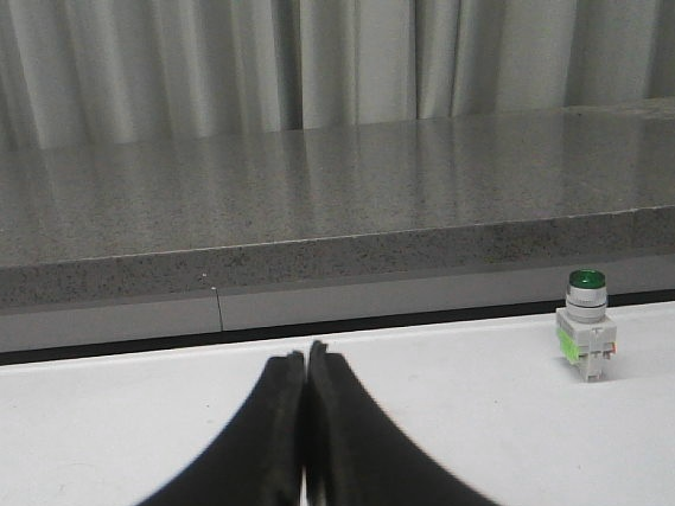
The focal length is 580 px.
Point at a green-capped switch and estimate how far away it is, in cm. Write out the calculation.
Location: (585, 344)
Endpoints: (573, 271), (597, 378)
Apparent size = √((597 − 573)² + (378 − 271)²) = 110 px
Real size ≈ 8.3 cm
Distance = focal length × real size ÷ apparent size = 580 × 8.3 ÷ 110 = 43.8 cm
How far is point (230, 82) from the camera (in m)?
1.061
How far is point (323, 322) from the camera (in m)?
0.555
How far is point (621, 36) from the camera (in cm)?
112.4
